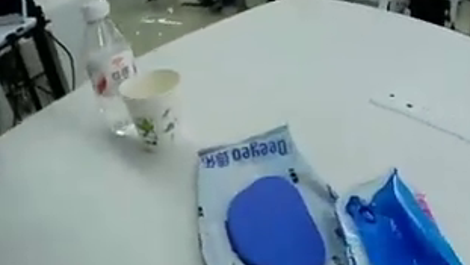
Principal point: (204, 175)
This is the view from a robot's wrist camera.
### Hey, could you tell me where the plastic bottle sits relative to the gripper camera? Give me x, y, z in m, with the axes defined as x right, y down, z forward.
[-0.114, -0.121, 0.347]

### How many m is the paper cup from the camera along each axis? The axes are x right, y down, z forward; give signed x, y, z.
[-0.050, -0.055, 0.338]

